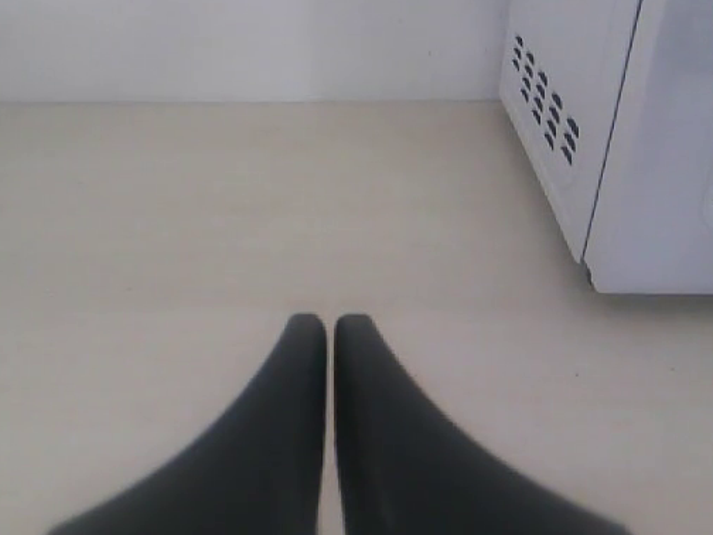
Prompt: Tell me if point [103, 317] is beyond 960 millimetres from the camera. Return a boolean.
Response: false

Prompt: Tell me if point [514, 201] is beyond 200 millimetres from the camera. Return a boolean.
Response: true

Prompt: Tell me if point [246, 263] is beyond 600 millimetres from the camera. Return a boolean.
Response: false

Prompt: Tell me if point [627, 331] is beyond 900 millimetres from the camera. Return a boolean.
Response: false

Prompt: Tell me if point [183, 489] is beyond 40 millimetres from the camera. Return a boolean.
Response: true

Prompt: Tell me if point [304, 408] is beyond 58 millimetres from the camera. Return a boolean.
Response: true

